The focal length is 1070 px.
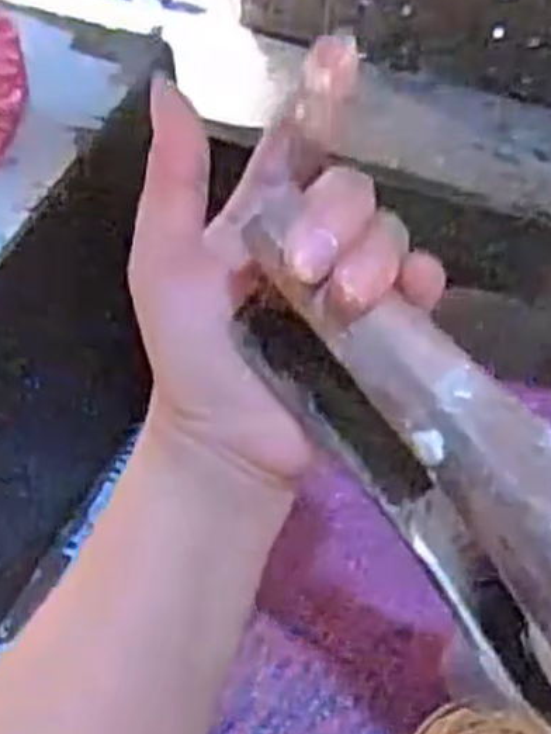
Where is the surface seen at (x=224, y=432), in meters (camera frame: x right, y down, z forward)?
(-0.017, 0.022, 0.351)

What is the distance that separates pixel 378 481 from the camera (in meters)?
0.335

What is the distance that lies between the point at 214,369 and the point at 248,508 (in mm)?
48

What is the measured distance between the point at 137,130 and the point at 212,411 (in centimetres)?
33.3

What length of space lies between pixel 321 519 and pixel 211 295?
0.550 feet

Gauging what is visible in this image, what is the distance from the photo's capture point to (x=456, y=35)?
845mm

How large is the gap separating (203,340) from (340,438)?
0.177ft

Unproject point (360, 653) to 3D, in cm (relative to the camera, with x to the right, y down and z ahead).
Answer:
(3.7, 12.4, 45.3)

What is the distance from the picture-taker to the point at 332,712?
43.6 cm

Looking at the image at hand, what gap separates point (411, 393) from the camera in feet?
1.005

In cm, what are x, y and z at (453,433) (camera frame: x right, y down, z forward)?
(4.9, 1.9, 30.3)

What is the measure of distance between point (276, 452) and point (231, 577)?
0.147 ft

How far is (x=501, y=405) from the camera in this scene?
0.307 metres

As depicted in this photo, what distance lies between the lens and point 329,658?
45.2 centimetres

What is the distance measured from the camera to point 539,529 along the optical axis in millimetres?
293

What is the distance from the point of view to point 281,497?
0.363 metres

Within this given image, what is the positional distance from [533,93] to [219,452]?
1.861 feet

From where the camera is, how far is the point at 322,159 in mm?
335
